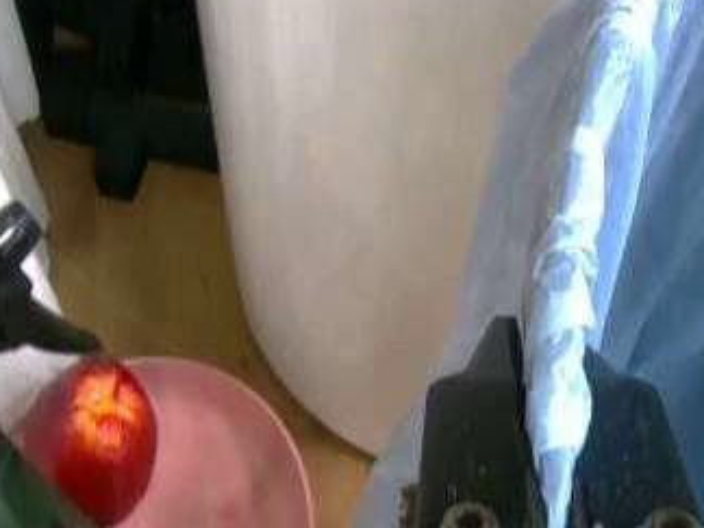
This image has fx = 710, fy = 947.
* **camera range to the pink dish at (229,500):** 47.0 centimeters
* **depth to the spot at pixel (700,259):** 20.1 centimeters
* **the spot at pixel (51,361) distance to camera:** 46.5 centimeters
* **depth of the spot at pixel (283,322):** 47.4 centimeters
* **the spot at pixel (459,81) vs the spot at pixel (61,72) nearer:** The spot at pixel (459,81)
